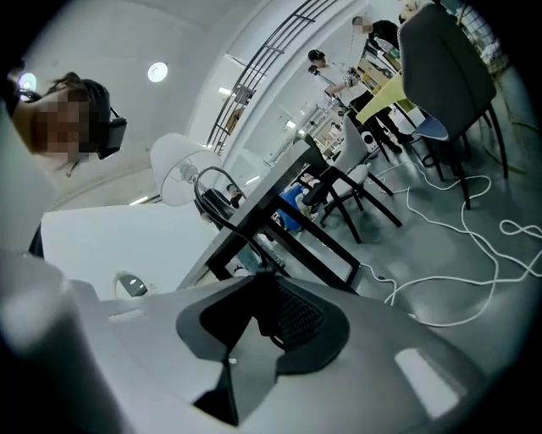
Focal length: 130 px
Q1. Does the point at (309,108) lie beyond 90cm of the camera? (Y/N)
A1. Y.

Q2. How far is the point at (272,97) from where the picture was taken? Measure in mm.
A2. 2249mm.

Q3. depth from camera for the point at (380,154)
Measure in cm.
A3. 153.8cm.

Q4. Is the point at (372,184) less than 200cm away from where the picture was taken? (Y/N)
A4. Y.

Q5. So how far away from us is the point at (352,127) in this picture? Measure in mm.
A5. 626mm.

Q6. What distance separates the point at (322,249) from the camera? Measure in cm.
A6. 128.0cm.

